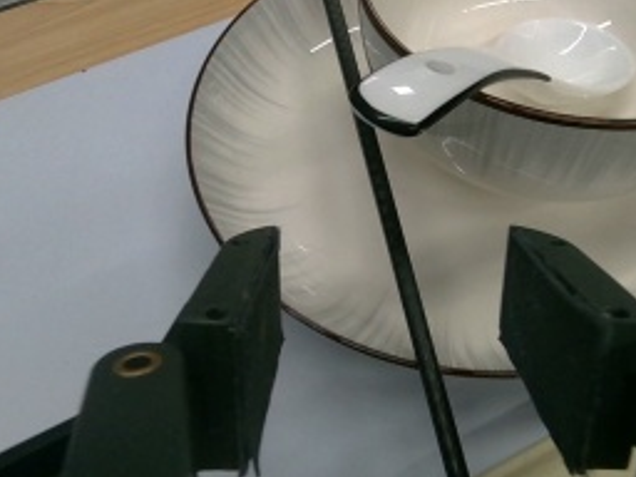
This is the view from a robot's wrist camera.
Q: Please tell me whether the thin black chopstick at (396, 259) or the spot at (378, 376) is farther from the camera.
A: The spot at (378, 376).
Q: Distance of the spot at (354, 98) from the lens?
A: 10.4 cm.
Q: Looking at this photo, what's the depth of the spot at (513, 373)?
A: 12.7 cm.
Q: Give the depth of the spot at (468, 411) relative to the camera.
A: 15.3 cm.
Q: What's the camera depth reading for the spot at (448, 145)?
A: 13.5 cm.
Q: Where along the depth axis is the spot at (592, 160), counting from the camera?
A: 12.0 cm.
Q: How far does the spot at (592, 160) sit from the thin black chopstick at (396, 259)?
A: 5.2 cm.
